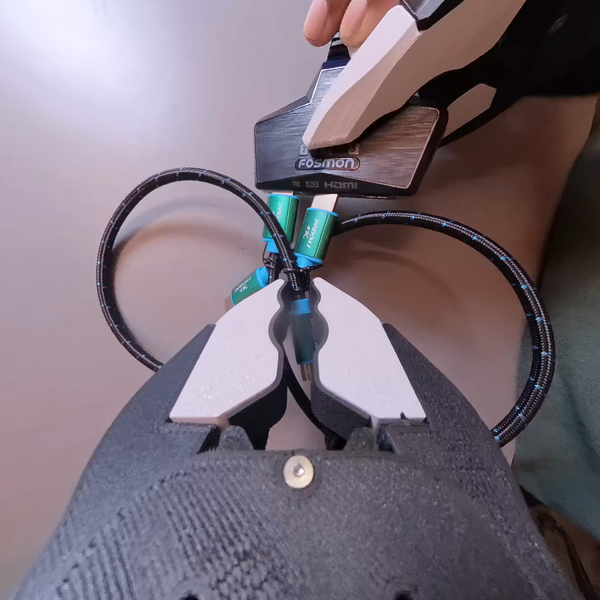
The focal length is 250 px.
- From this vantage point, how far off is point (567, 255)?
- roughly 20.6 centimetres
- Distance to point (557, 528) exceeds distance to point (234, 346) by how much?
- roughly 103.9 centimetres
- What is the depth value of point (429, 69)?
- roughly 9.8 centimetres
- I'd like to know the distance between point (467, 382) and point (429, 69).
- roughly 22.2 centimetres
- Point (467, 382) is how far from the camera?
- roughly 21.8 centimetres
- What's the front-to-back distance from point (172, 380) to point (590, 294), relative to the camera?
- roughly 11.8 centimetres
